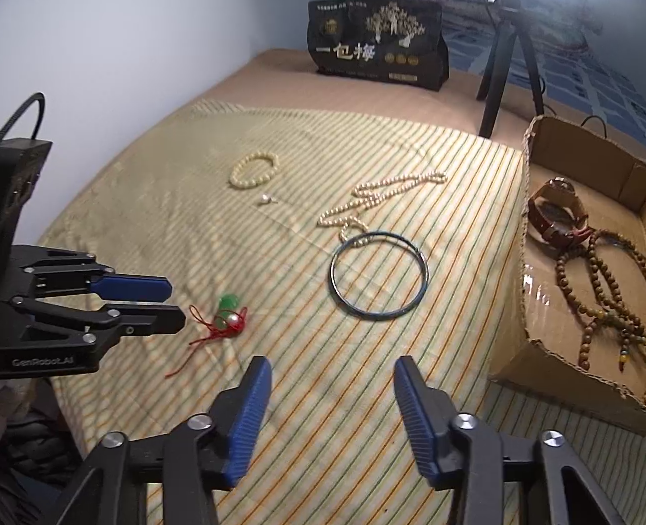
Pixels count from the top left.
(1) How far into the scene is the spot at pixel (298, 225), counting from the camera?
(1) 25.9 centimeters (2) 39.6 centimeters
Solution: 1
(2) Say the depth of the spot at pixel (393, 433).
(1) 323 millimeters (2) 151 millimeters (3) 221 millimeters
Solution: 2
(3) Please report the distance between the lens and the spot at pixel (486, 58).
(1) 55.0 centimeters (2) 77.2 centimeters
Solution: 1
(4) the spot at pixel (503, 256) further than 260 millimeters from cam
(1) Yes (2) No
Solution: 2
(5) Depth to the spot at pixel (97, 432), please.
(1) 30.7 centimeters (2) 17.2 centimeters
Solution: 2
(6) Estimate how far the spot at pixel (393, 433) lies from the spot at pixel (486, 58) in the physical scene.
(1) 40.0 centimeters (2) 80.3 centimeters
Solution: 2
